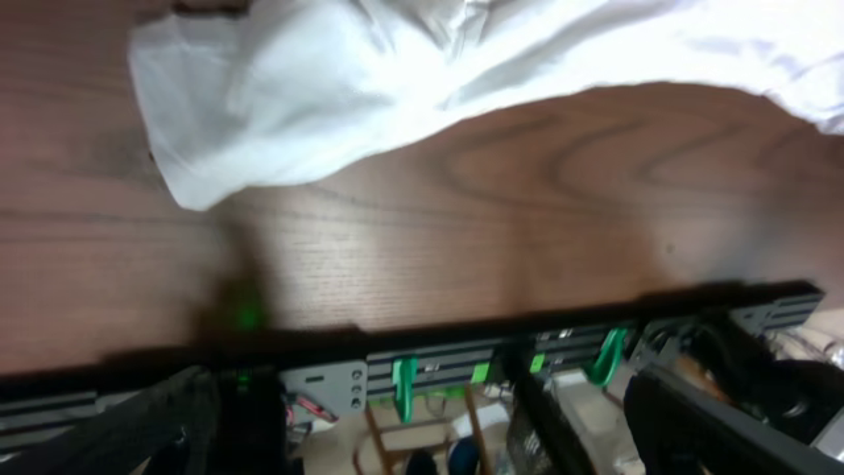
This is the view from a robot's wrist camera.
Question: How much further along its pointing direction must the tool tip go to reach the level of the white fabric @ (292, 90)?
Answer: 15.9 cm

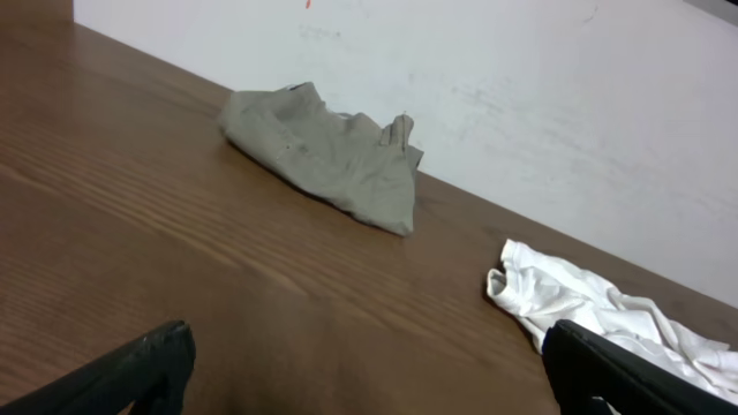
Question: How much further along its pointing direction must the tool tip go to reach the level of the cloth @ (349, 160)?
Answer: 37.0 cm

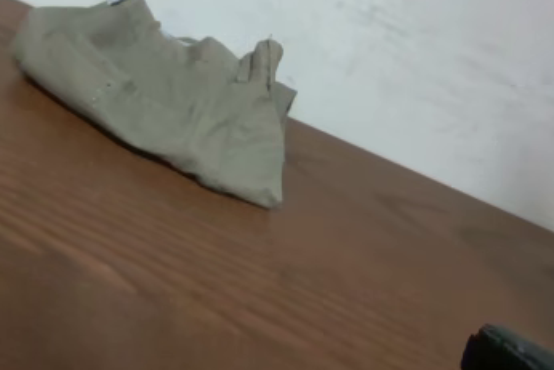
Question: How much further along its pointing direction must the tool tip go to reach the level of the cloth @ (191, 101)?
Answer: 37.2 cm

